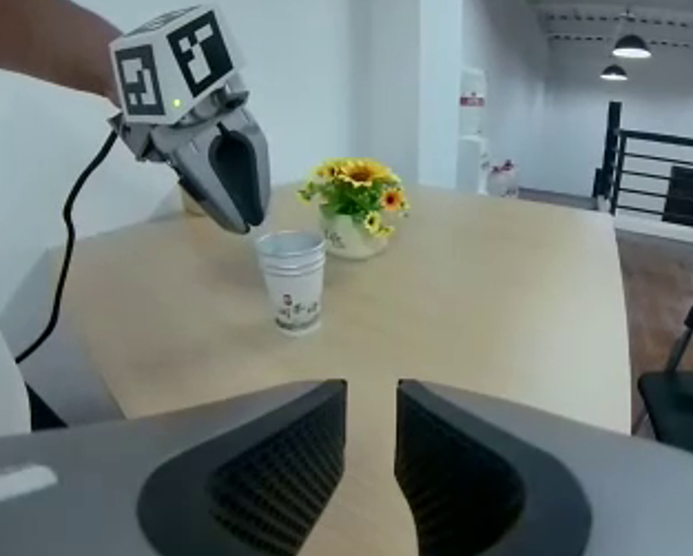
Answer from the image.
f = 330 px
Distance from camera to the cup at pixel (293,278): does it exceed 0.8 m? (yes/no)

no

At what distance from the camera does point (541,32) appear? Report lengths in m.

approx. 3.645 m

what depth is point (563,1) at
Report lengths in m.

approx. 2.856 m

